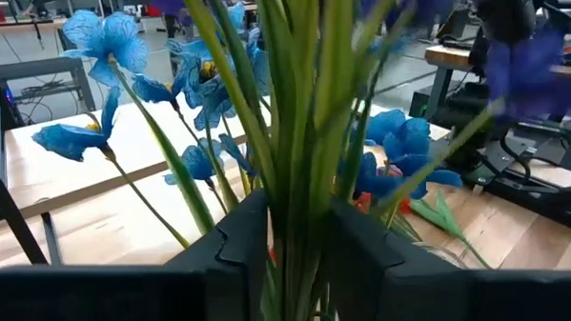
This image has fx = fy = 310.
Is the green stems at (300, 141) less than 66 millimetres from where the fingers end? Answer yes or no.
Yes.

